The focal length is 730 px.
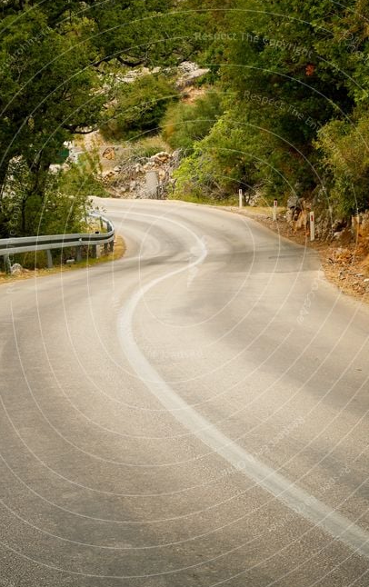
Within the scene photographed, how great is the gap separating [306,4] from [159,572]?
21217 millimetres

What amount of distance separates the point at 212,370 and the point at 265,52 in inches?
787

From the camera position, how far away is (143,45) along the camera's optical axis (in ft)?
93.6

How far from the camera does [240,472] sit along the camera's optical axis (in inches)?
203

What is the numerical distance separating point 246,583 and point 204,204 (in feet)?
152

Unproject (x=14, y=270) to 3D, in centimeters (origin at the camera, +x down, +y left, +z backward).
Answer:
(-70, 509, -2204)

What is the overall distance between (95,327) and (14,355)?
202 centimetres

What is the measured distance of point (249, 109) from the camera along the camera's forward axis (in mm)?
30124

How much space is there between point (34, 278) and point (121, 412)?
47.4 feet

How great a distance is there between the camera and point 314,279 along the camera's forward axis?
17448 mm

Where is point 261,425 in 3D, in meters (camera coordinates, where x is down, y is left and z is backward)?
(1.13, -0.66, -6.27)

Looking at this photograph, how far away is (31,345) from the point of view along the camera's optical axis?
10130 mm

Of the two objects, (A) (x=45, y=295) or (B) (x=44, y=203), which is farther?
(B) (x=44, y=203)

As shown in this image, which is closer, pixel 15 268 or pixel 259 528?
pixel 259 528

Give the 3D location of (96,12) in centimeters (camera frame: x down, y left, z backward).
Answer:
(-1081, 337, -2805)

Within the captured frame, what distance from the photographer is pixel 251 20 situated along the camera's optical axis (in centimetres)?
2679

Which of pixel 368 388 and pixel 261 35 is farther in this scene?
pixel 261 35

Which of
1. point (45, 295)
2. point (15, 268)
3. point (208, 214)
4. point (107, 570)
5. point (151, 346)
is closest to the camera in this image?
point (107, 570)

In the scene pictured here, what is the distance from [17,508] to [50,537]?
522 mm

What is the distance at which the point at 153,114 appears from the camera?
66595mm

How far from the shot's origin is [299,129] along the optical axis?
29.5 meters

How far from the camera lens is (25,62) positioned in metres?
23.0

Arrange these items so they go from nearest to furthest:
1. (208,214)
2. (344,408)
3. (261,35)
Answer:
(344,408), (261,35), (208,214)
